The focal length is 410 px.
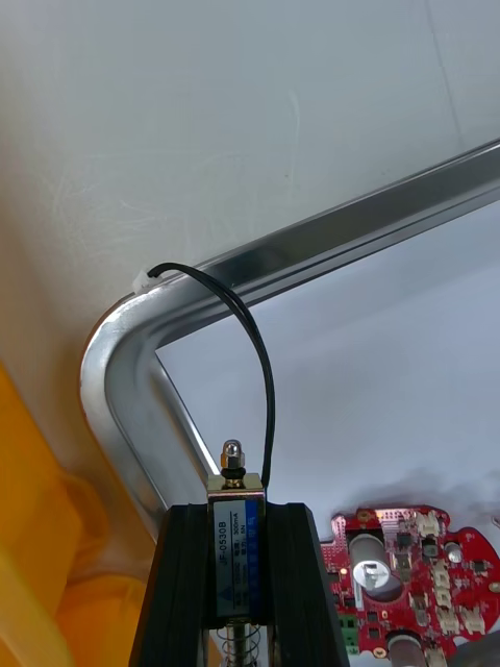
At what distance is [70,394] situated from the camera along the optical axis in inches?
6.85

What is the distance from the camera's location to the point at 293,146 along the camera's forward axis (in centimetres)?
15.4

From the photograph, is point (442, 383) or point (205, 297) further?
point (442, 383)

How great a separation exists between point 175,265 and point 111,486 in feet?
0.341

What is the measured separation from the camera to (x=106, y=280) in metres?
0.163

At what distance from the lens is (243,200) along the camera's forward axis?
15.8cm

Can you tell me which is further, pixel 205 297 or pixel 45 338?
pixel 45 338

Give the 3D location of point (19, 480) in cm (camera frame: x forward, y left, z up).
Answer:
(15.2, 8.3, -5.9)

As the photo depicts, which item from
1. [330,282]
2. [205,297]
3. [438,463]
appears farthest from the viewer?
[438,463]

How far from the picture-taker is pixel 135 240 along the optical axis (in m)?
0.160

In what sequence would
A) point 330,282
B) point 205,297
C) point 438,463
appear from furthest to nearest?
point 438,463 → point 330,282 → point 205,297

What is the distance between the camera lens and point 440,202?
0.135 meters

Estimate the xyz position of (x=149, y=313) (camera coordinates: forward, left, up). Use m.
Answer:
(0.138, 0.031, 0.003)

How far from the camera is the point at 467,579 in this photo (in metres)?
0.186

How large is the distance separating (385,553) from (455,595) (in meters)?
0.044

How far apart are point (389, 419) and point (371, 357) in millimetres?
30

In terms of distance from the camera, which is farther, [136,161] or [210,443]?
[210,443]

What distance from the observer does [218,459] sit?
0.181m

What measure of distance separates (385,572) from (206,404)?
0.342 ft

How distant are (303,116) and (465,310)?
0.335 ft

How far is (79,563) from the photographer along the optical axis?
7.36 inches

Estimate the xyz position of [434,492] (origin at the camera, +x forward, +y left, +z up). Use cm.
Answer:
(19.0, -9.1, -7.9)

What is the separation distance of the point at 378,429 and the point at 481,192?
4.11 inches
